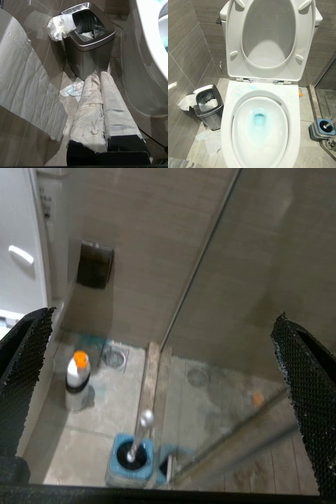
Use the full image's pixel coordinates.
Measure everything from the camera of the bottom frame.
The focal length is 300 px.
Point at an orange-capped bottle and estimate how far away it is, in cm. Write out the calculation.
Pixel: (77, 379)
Edges: (65, 379), (88, 381)
Size in pixels = sqrt((88 - 65)^2 + (381 - 379)^2) = 23 px
Physical size: about 6.2 cm
Depth = focal length * physical size / size in pixels = 300 * 6.2 / 23 = 80.9 cm
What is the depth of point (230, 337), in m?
0.997
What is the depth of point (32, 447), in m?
0.874
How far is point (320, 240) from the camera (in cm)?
69.7
